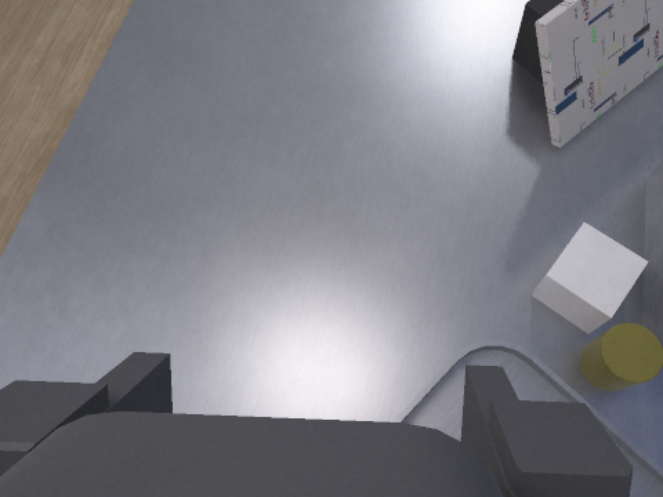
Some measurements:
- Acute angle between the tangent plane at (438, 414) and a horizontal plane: 0 deg
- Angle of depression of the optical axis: 67 deg
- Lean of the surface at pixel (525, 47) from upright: 0 deg
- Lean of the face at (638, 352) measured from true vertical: 90 deg
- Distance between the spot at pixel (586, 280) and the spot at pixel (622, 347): 5cm
